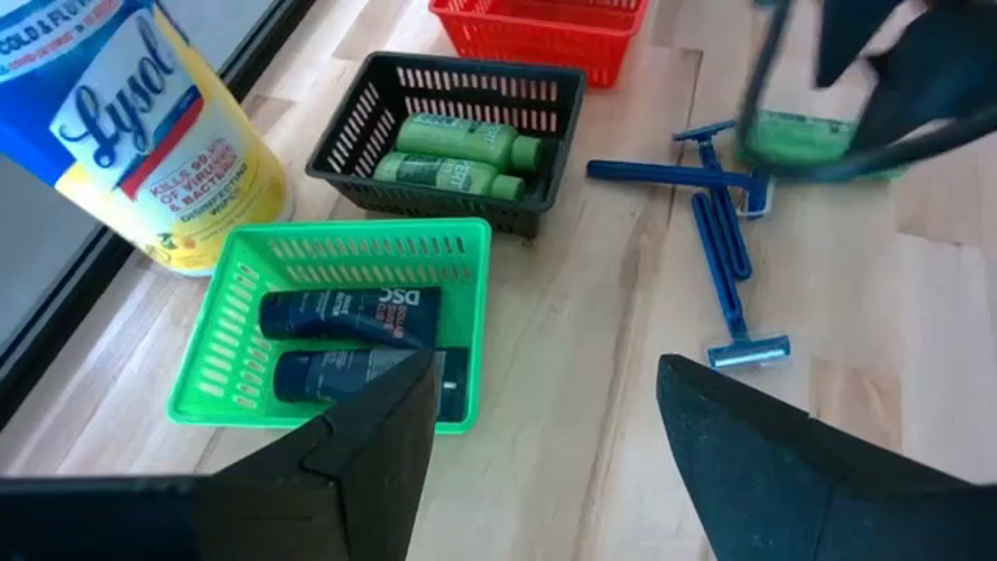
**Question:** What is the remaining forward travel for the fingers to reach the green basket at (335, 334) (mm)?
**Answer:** 167 millimetres

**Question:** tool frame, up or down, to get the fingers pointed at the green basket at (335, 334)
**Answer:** down

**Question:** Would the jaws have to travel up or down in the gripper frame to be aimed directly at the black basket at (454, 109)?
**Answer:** up

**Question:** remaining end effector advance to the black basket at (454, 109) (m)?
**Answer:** 0.293 metres

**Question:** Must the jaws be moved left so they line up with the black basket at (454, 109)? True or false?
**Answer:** true

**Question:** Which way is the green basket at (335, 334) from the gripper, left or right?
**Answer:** left

